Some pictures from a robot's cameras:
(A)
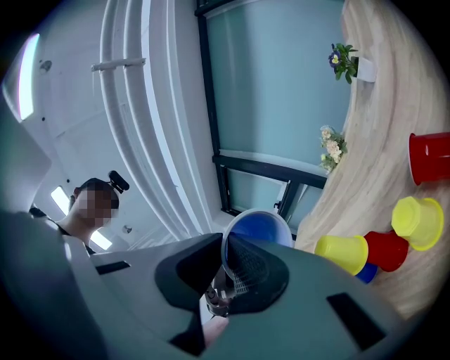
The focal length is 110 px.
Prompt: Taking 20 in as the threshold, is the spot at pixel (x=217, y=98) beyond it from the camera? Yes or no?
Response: yes

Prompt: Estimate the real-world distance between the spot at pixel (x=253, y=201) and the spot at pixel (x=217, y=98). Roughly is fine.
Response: 50 in

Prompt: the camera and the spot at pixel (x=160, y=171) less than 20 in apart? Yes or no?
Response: no

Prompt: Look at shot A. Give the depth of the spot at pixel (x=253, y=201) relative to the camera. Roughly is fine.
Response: 54 in

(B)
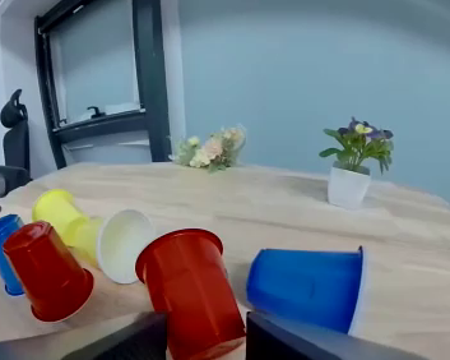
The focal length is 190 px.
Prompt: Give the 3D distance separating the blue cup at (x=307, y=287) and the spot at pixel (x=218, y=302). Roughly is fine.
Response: 2 in

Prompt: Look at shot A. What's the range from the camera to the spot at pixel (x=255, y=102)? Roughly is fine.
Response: 30 in

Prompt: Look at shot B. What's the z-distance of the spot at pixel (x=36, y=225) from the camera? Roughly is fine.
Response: 5 in

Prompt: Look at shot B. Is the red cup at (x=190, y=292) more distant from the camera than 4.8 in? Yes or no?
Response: no

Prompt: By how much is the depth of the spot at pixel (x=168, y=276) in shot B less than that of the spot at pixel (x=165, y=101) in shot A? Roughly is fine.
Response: 26 in

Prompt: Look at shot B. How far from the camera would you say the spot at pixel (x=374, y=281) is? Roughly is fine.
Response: 6 in

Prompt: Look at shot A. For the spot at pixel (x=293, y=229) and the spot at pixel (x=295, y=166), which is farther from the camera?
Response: the spot at pixel (x=293, y=229)

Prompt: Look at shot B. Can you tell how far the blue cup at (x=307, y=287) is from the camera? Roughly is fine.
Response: 4 in

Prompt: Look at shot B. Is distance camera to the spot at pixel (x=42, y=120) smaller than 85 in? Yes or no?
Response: yes

